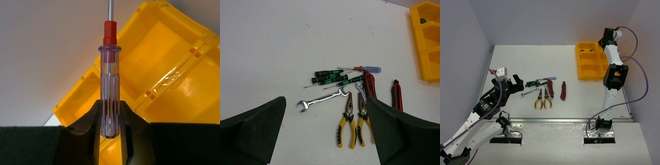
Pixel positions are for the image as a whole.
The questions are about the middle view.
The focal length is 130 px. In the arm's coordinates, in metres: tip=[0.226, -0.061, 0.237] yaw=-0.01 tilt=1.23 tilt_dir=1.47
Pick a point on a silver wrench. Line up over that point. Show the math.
Silver wrench: pixel (322, 99)
Where the gripper would land: (307, 118)
Offset right in the picture ≈ 0.041 m
Offset up in the picture ≈ 0.054 m
Picture right, in the arm's axes = (cos(yaw), sin(yaw)) = (cos(-0.01), sin(-0.01)) = (1.000, -0.010)
Picture up, in the arm's axes = (-sin(yaw), cos(yaw)) = (0.010, 1.000)
Move = offset right × picture right + offset up × picture up = 0.041 × (1.000, -0.010) + 0.054 × (0.010, 1.000) = (0.042, 0.054) m
Goal = tip + move = (0.226, -0.061) + (0.042, 0.054) = (0.268, -0.007) m
Length of the move = √(0.042² + 0.054²) = 0.068 m
Lined up before moving (within 0.02 m)? 0.068 ≥ 0.02, so no
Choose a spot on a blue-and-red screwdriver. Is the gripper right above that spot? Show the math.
Blue-and-red screwdriver: pixel (366, 69)
Where the gripper would land: (307, 118)
Offset right in the picture ≈ 0.191 m
Offset up in the picture ≈ 0.170 m
Picture right, in the arm's axes = (cos(yaw), sin(yaw)) = (cos(-0.01), sin(-0.01)) = (1.000, -0.010)
Picture up, in the arm's axes = (-sin(yaw), cos(yaw)) = (0.010, 1.000)
Move = offset right × picture right + offset up × picture up = 0.191 × (1.000, -0.010) + 0.170 × (0.010, 1.000) = (0.193, 0.168) m
Goal = tip + move = (0.226, -0.061) + (0.193, 0.168) = (0.419, 0.107) m
Length of the move = √(0.193² + 0.168²) = 0.256 m
Lined up (within 0.02 m)? 0.256 ≥ 0.02, so no
